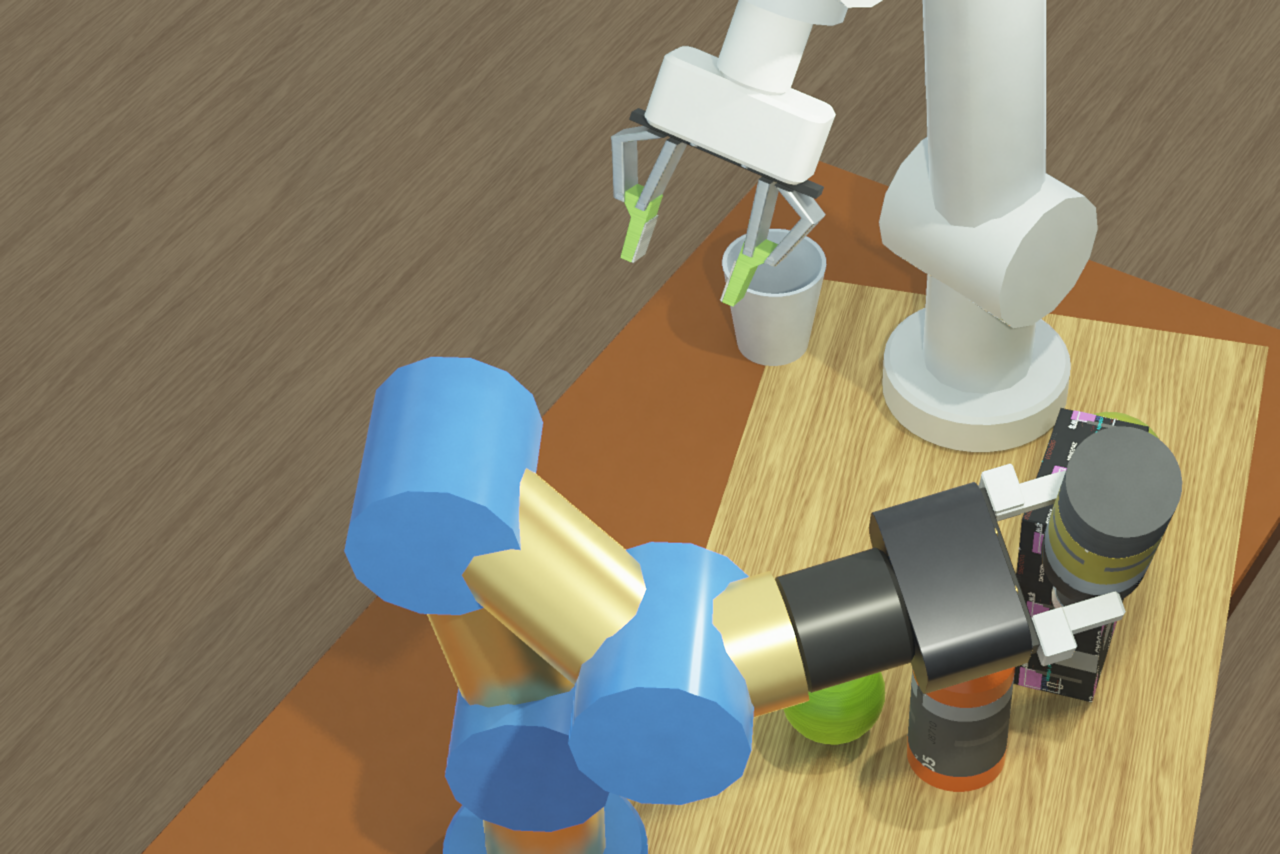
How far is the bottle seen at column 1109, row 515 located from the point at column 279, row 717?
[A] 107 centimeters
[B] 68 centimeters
B

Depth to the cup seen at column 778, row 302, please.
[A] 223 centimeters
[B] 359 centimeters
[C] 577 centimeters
A

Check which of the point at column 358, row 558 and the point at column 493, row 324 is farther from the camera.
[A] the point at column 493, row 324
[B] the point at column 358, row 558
A

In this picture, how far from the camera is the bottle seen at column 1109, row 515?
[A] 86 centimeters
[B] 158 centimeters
B

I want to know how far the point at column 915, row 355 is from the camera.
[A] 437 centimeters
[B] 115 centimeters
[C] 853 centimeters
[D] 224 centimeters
D

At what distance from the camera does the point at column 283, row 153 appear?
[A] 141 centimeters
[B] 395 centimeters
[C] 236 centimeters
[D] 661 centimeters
B

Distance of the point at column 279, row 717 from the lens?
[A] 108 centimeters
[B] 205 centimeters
B

